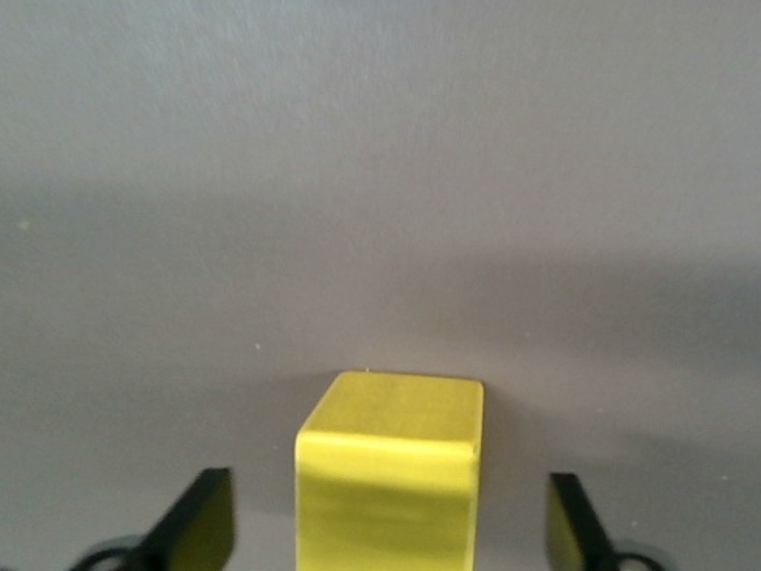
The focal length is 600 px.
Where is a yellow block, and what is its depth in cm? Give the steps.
Pixel: (388, 447)
Opposite edges: (296, 481), (477, 493)
Size in pixels = √((477 - 296)² + (493 - 481)²) = 181 px
True size ≈ 4.8 cm
Distance = focal length × true size / size in pixels = 600 × 4.8 / 181 = 15.9 cm
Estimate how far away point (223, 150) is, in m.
0.196
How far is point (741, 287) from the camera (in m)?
0.189
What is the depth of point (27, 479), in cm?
22.7
